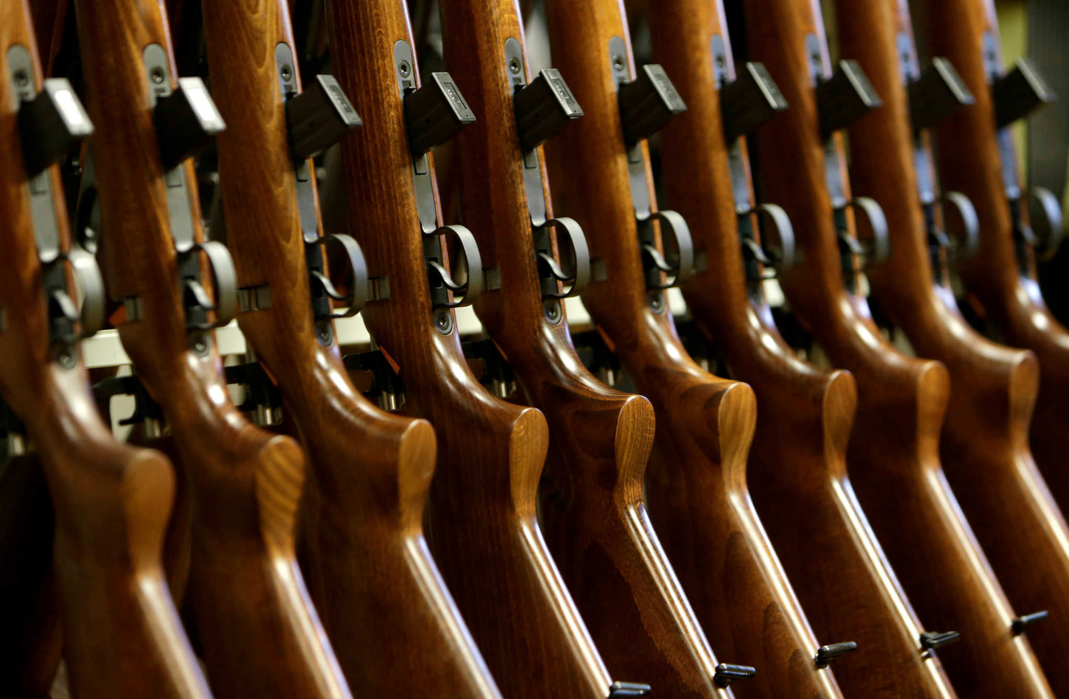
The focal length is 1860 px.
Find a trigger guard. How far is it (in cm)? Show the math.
Pixel: (89, 291)
Edge pixels: (80, 249), (95, 333)
Size in the image = √((95 - 80)² + (333 - 249)²) = 85 px
Physical size ≈ 5.3 cm
Depth = focal length × physical size / size in the image = 1860 × 5.3 / 85 = 116.0 cm
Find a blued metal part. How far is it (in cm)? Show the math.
Pixel: (42, 196)
Edge pixels: (23, 46), (76, 339)
Size in the image = √((76 - 23)² + (339 - 46)²) = 298 px
Physical size ≈ 18.2 cm
Depth = focal length × physical size / size in the image = 1860 × 18.2 / 298 = 113.6 cm
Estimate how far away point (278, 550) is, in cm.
117.2
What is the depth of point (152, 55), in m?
1.208
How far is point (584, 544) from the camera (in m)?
1.376
